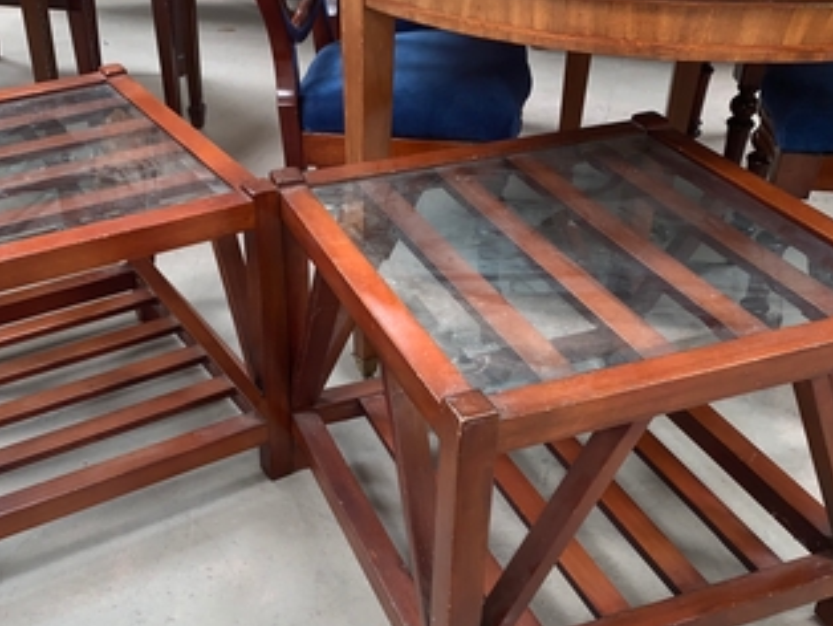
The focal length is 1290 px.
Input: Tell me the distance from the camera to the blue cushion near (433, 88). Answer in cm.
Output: 177
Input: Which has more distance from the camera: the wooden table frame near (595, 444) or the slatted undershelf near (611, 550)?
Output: slatted undershelf
